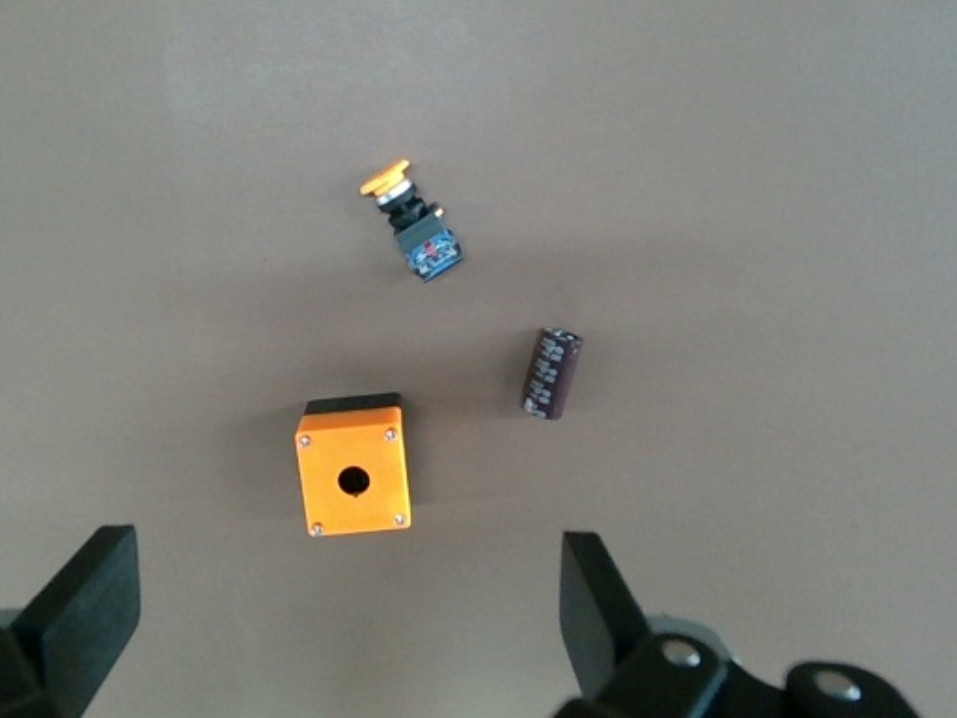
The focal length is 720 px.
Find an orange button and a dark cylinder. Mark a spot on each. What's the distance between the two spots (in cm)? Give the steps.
Orange button: at (411, 217), depth ≈ 48.7 cm
Dark cylinder: at (554, 373), depth ≈ 51.1 cm
Difference across the image ≈ 14.9 cm
Depth difference = 51.1 - 48.7 = 2.4 cm
Straight-line distance = √(difference across the image² + depth difference²) = √(14.9² + 2.4²) = 15.1 cm
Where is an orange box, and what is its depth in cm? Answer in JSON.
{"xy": [355, 465], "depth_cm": 48.7}
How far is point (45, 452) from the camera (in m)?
0.551
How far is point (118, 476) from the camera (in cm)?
55.5
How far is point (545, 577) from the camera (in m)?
0.574
